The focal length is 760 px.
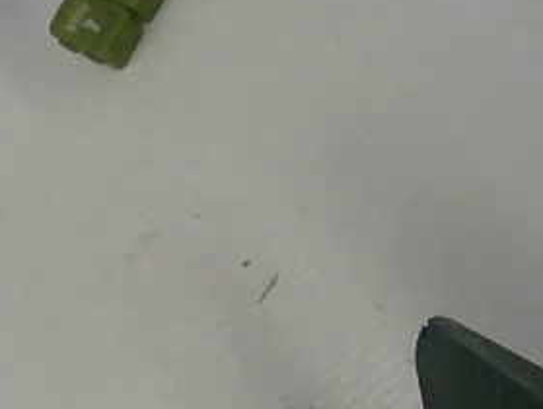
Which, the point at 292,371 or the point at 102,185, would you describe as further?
the point at 102,185

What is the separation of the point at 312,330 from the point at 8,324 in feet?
0.53

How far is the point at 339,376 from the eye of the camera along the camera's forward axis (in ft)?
1.08

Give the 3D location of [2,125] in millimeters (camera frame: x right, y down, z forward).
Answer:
(-151, -44, 416)

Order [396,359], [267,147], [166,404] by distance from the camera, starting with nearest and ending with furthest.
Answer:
[396,359]
[166,404]
[267,147]

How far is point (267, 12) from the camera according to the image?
1.279 ft

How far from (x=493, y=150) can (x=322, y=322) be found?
10.5 cm

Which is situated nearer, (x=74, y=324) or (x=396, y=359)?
(x=396, y=359)

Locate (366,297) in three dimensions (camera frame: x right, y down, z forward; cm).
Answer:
(4.1, 4.1, 33.6)

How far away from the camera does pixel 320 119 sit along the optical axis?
366mm

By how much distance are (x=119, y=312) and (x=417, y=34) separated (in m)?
0.19

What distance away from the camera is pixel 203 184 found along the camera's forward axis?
373 mm

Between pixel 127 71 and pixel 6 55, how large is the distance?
8.1cm

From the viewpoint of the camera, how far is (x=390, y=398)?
0.32 metres

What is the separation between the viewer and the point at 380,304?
0.33m

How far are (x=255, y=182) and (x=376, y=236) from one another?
0.209 ft

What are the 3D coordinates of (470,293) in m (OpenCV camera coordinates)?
(0.083, 0.038, 0.325)

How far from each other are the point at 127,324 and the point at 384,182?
0.456 feet

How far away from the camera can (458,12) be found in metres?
0.36

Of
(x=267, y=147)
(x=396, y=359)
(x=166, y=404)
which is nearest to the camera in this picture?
(x=396, y=359)

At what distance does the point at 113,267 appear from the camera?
0.37m

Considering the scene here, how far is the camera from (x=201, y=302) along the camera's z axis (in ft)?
1.17

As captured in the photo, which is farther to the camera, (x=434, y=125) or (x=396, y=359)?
(x=434, y=125)
